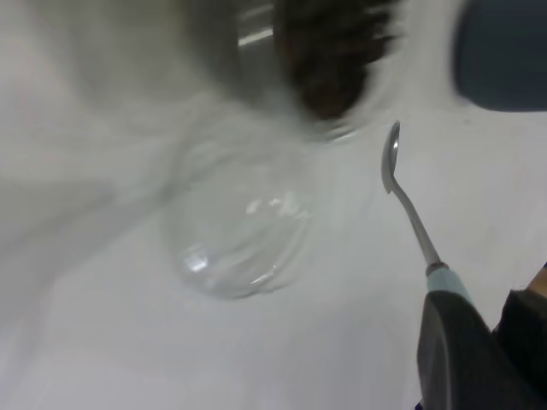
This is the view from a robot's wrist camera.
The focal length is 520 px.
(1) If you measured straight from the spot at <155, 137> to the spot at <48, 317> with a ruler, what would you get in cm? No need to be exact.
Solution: Around 8 cm.
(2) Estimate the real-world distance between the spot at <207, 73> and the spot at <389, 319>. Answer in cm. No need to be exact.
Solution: Around 26 cm.
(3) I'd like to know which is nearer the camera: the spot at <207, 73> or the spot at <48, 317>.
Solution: The spot at <48, 317>.
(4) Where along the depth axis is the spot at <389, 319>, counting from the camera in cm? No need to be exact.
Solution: Around 40 cm.
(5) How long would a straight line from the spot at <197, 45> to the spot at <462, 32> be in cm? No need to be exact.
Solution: Around 24 cm.
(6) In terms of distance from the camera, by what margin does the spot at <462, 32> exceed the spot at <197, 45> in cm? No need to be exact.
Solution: Around 16 cm.
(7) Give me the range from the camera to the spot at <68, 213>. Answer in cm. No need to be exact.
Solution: Around 19 cm.
